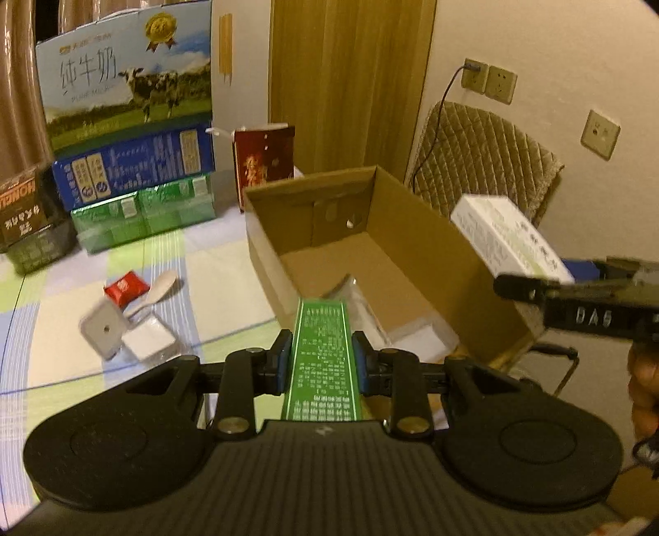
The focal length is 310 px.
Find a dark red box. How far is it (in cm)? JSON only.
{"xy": [264, 159], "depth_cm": 49.3}
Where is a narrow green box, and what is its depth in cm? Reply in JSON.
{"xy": [323, 363], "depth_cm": 12.0}
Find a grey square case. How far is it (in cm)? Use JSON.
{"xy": [103, 328], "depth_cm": 30.9}
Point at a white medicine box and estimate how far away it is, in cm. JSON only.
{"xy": [507, 239], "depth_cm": 19.6}
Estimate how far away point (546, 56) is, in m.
0.46
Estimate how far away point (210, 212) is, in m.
0.53
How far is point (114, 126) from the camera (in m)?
0.35
